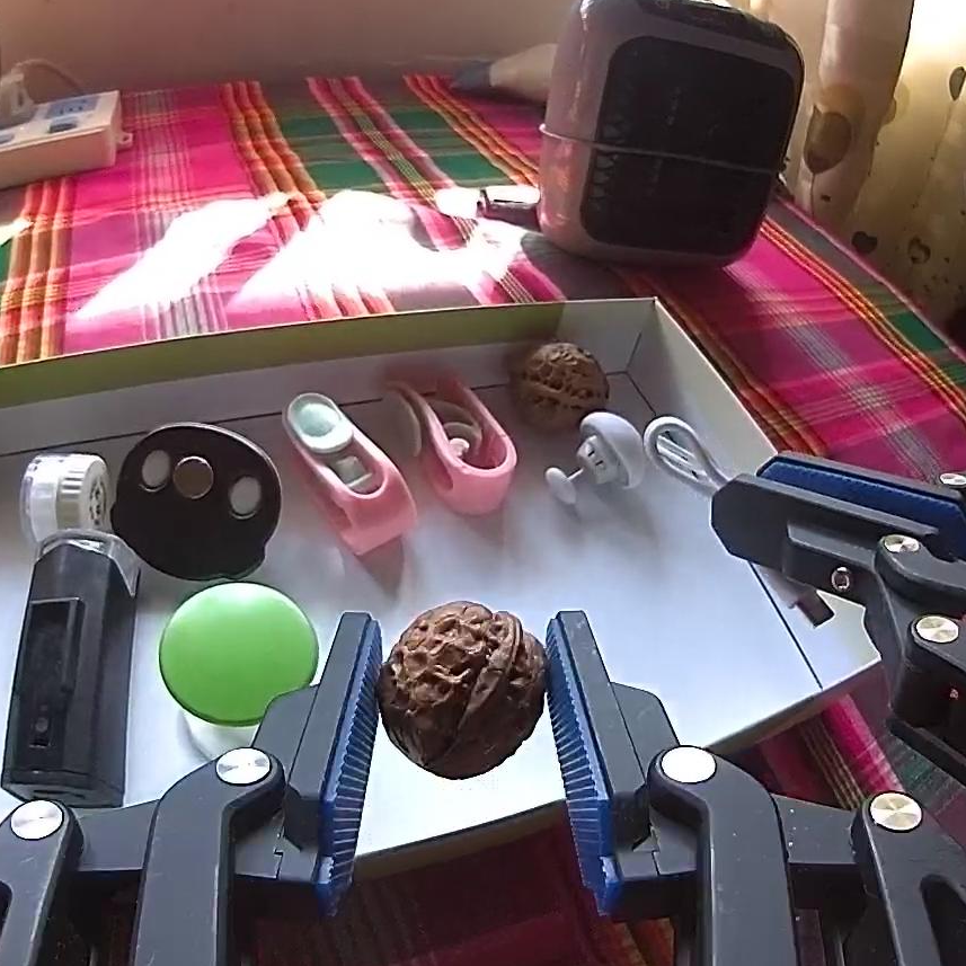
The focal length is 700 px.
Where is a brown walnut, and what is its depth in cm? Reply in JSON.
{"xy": [463, 694], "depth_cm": 10.4}
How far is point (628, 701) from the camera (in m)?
0.093
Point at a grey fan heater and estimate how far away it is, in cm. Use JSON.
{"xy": [672, 125], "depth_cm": 26.4}
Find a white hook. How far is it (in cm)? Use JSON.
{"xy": [599, 452], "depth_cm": 20.6}
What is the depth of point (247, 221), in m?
0.305
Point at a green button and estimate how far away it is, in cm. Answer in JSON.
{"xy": [235, 649], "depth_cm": 13.3}
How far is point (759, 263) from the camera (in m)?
0.360
